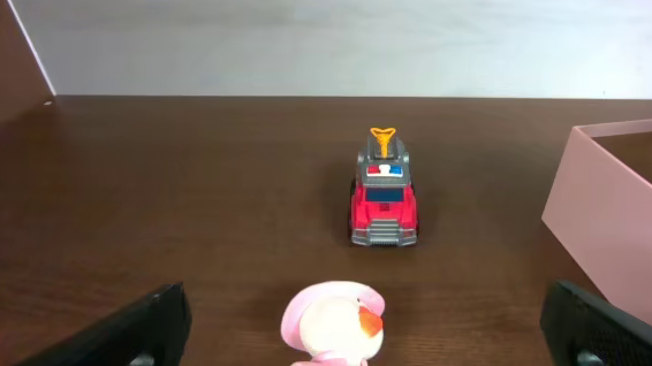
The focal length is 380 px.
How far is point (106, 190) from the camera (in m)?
0.417
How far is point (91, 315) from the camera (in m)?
0.284
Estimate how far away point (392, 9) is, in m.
0.554
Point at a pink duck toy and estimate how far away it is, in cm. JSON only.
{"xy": [333, 322], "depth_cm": 22.9}
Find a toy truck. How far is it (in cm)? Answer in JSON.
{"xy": [384, 213], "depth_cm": 32.5}
